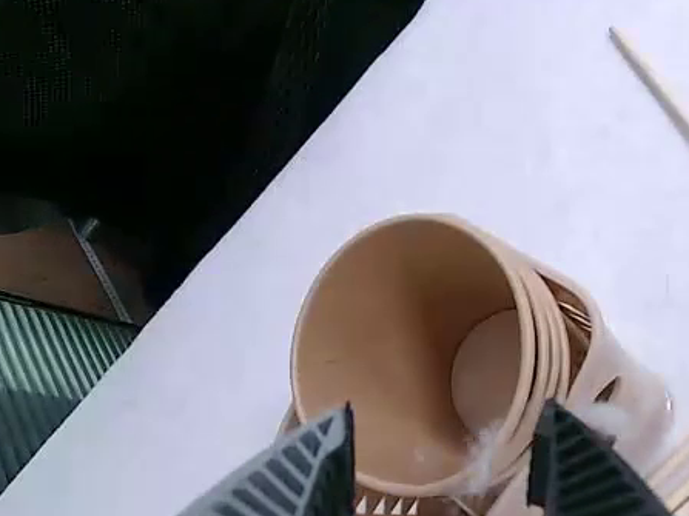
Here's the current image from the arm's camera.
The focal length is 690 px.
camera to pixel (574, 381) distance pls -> The depth is 0.18 m.
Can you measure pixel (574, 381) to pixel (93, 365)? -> Roughly 0.97 m in a straight line.
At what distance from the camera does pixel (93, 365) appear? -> I'd say 1.04 m.
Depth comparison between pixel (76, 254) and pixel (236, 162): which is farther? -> Pixel (76, 254) is the farther one.
